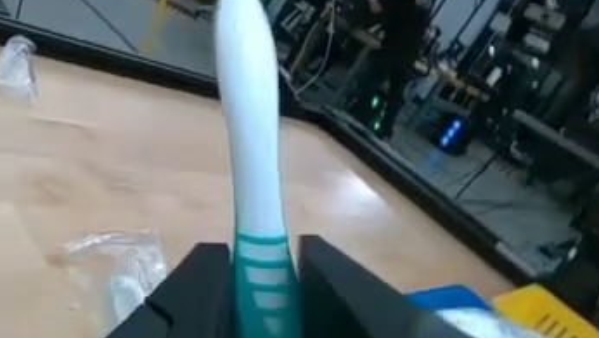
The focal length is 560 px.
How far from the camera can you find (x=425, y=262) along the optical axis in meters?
0.574

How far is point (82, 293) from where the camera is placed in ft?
0.809

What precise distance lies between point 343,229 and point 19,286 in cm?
33.9

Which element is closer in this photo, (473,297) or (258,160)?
(258,160)

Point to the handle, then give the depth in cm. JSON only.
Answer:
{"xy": [262, 293], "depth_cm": 9.7}

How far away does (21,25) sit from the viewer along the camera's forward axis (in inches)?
17.51

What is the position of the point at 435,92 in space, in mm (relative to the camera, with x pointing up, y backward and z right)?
(655, -5018, 1137)

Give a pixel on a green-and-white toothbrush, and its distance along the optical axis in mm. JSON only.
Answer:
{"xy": [248, 169], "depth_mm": 105}

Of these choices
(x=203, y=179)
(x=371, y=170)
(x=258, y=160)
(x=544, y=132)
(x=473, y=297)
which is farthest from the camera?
(x=544, y=132)

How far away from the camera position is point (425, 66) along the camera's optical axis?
16.441ft

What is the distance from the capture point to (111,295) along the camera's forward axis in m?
0.258

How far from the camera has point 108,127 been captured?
0.416 meters

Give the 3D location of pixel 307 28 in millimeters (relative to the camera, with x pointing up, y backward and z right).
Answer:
(1277, -5150, 55)

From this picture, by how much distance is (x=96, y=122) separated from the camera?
412 mm

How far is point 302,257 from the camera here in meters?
0.098

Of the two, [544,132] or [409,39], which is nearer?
[544,132]

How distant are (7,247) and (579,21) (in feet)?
1.269

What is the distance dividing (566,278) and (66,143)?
1.796 ft

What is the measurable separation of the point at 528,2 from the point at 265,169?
15.62 inches
